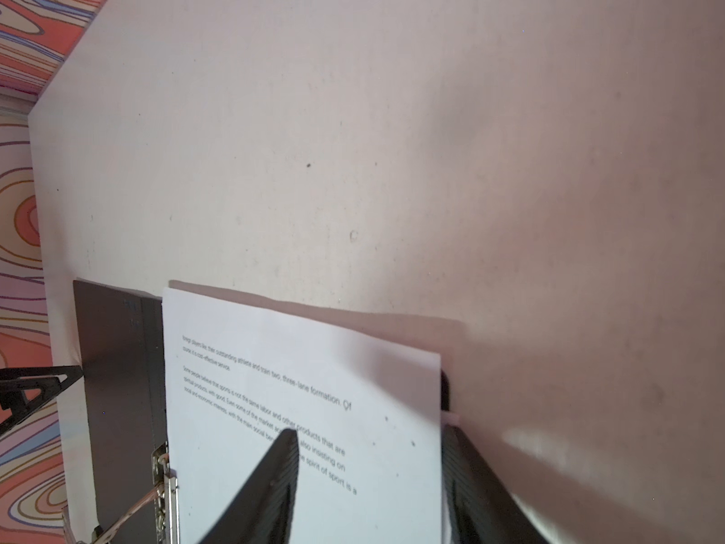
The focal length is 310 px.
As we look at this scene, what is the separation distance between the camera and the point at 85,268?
359 mm

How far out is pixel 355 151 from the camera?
0.110 meters

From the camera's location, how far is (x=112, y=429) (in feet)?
1.100

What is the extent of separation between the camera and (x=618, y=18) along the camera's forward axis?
0.065 m

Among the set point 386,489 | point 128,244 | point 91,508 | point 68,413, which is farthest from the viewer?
point 68,413

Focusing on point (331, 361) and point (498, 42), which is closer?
point (498, 42)

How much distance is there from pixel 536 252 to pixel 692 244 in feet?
0.093

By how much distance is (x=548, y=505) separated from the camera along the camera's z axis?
81mm

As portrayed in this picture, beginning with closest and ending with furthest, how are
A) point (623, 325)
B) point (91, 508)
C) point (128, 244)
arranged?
point (623, 325), point (128, 244), point (91, 508)

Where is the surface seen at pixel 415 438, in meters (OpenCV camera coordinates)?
(0.018, 0.053, 0.104)

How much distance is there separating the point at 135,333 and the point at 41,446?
1.958 ft

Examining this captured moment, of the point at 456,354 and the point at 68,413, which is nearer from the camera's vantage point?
the point at 456,354

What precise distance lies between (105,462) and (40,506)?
0.447m

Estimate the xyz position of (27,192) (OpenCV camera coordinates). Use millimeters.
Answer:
(-607, -136, 560)

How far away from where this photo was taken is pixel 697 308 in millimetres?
61

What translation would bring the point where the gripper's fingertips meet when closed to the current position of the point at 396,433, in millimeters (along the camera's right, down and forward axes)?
(12, 4, 14)

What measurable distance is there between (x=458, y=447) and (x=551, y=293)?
0.045m

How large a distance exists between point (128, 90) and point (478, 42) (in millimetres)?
276

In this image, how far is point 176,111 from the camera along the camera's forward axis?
0.634 feet

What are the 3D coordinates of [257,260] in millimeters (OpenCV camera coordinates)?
(-52, -5, 151)

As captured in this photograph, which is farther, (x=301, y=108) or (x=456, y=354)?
(x=301, y=108)

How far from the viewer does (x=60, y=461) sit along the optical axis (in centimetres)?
61.6

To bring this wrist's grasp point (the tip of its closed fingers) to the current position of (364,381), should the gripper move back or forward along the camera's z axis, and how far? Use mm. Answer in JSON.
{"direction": "forward", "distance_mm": 22}

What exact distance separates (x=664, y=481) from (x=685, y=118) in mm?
73

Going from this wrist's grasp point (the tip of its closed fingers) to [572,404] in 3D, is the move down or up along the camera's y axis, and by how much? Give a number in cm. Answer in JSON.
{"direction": "up", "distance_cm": 1.8}

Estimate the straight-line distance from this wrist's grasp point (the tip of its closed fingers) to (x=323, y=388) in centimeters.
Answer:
3.9

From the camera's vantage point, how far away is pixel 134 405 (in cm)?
28.3
